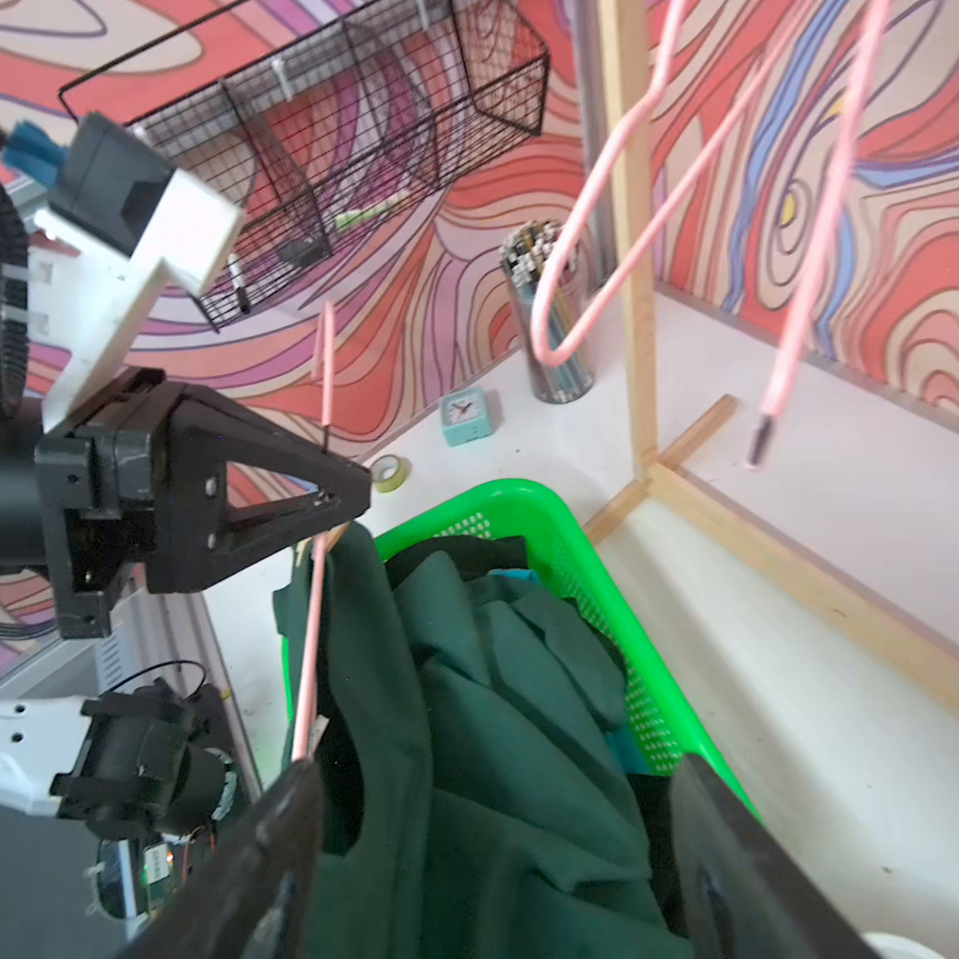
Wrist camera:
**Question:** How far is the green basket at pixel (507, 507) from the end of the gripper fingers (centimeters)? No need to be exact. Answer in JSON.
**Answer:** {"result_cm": 41}

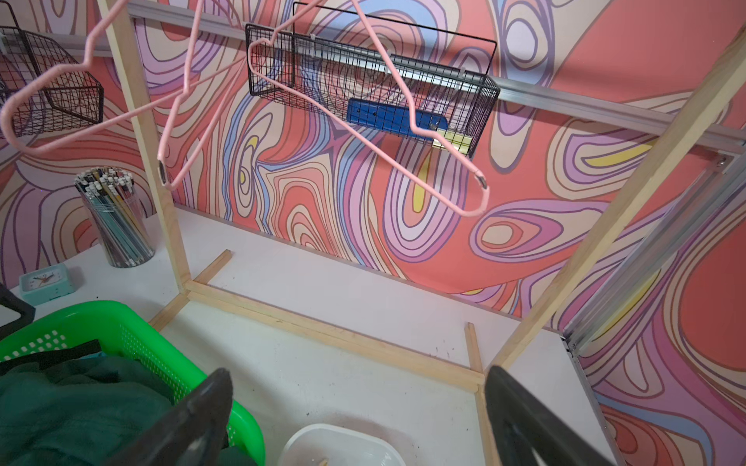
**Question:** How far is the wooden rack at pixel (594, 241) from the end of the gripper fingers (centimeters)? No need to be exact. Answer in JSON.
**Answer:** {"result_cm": 34}

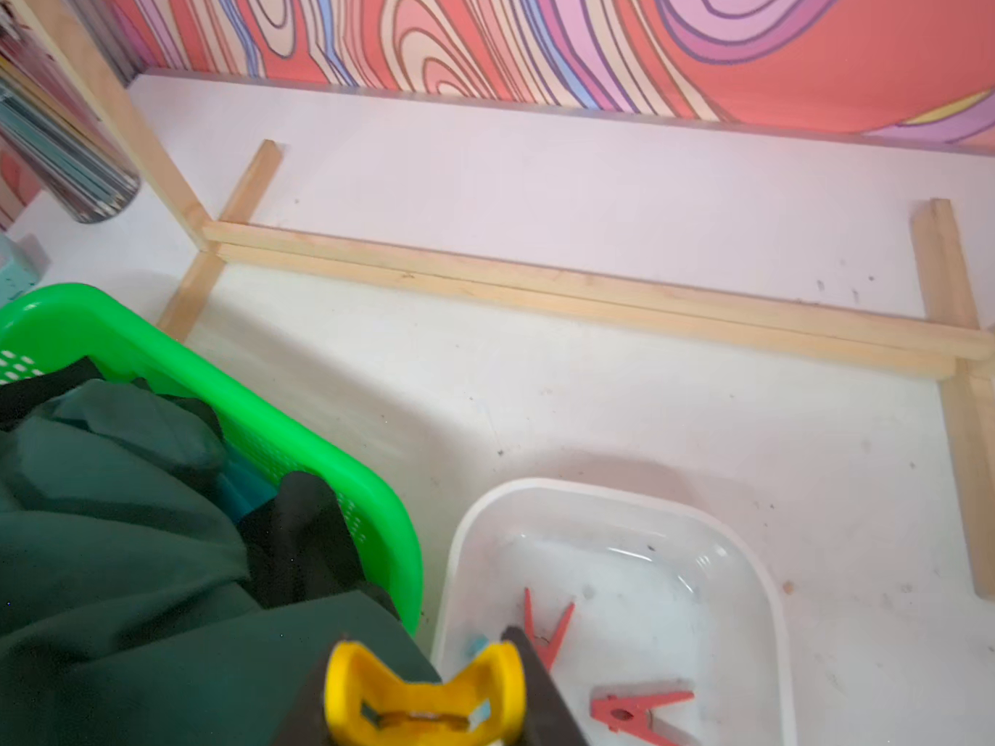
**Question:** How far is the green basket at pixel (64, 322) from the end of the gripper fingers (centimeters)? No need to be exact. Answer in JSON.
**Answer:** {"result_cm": 41}

